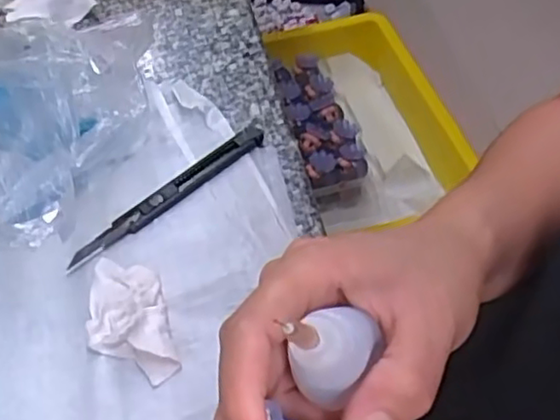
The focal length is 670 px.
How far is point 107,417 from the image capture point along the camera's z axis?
1.190 feet

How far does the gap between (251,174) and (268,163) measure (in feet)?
0.06

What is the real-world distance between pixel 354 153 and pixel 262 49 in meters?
0.49

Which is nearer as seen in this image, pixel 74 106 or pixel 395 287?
pixel 395 287

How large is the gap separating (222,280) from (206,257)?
0.77 inches

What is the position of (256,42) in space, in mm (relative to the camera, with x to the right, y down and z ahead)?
(-20, -142, 568)

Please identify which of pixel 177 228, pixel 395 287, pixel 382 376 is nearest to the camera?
pixel 382 376

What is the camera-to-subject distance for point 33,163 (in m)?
0.38

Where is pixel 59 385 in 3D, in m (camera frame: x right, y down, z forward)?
(-0.126, 0.101, 0.371)

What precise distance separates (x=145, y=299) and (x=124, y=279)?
0.085ft

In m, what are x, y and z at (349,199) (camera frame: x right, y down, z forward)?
(0.104, -0.016, 1.077)

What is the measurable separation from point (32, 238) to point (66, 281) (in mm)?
112

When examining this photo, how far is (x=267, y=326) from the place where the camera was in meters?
0.20

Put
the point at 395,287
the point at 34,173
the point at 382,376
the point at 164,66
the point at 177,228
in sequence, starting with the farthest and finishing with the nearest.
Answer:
1. the point at 164,66
2. the point at 177,228
3. the point at 34,173
4. the point at 395,287
5. the point at 382,376

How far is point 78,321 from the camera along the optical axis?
39.4cm

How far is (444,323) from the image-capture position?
0.743ft

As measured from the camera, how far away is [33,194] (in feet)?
1.14

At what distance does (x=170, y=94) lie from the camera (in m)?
0.52

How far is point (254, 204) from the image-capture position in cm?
45.6

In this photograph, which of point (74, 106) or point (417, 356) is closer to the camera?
point (417, 356)

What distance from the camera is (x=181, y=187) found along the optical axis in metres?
0.46

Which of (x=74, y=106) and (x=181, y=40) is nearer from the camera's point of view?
(x=74, y=106)

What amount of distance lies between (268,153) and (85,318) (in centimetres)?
18.0
